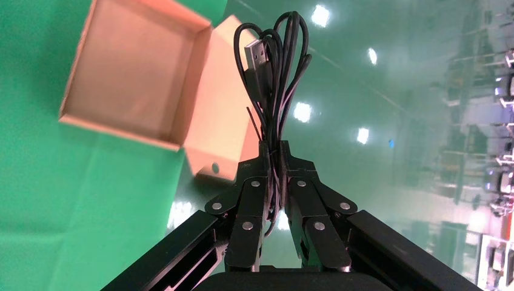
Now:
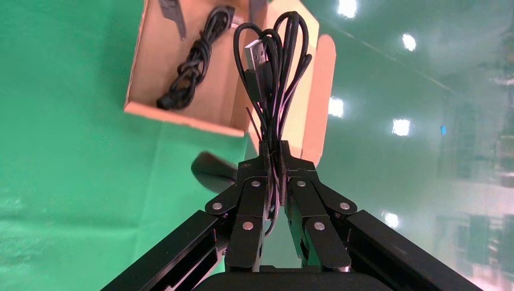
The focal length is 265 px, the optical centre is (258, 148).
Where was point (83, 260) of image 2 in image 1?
out of view
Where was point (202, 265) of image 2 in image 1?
on the gripper
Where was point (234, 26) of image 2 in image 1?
[178, 48]
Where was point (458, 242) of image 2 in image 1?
hidden
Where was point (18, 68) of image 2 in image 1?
out of view
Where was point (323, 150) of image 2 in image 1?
hidden
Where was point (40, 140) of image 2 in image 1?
out of view
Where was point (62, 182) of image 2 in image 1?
out of view
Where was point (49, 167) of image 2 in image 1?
out of view
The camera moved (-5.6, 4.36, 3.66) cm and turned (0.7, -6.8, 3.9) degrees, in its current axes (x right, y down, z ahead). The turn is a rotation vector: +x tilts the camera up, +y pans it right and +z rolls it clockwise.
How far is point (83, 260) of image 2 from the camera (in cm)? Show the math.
In image 1: out of view, so can't triangulate
Depth ~ 34.8 cm
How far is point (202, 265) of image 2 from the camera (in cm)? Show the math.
In image 1: it moves with the camera, so can't triangulate
Depth ~ 9.1 cm
